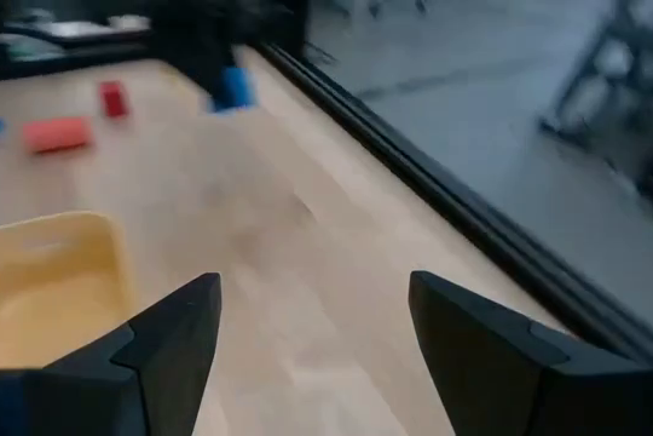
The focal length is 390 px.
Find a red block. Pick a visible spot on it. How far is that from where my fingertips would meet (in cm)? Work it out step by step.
Where the fingertips would meet: pixel (315, 286), depth ≈ 10.9 cm
Red block: pixel (111, 90), depth ≈ 44.4 cm
Ahead = object depth − fingertip depth = 44.4 − 10.9 = 33.5 cm
Right of the fingertips ≈ -19.9 cm
Down from the fingertips ≈ -16.5 cm
Total distance = √(ahead² + right² + down²) = √(33.5² + (-19.9)² + (-16.5)²) = 42.3 cm
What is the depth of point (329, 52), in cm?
277.7
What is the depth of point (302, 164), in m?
0.417
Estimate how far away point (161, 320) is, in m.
0.076
